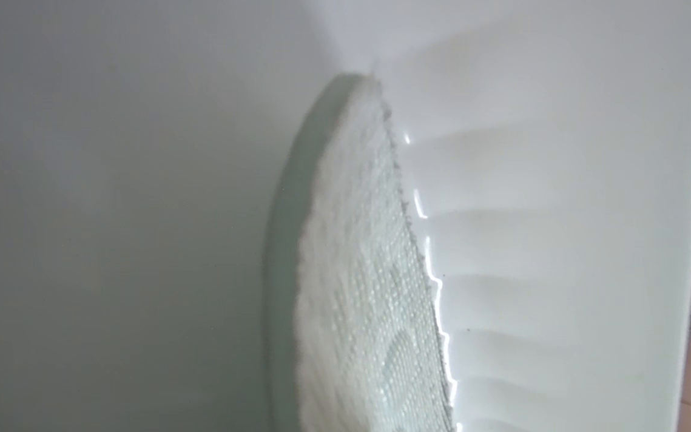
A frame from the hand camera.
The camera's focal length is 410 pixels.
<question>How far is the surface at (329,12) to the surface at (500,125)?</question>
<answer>4.7 cm</answer>
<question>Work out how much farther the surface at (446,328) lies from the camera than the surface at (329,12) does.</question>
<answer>4.4 cm</answer>
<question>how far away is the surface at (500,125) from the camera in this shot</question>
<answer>10.0 cm</answer>
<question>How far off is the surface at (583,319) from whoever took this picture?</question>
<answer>11.0 cm</answer>
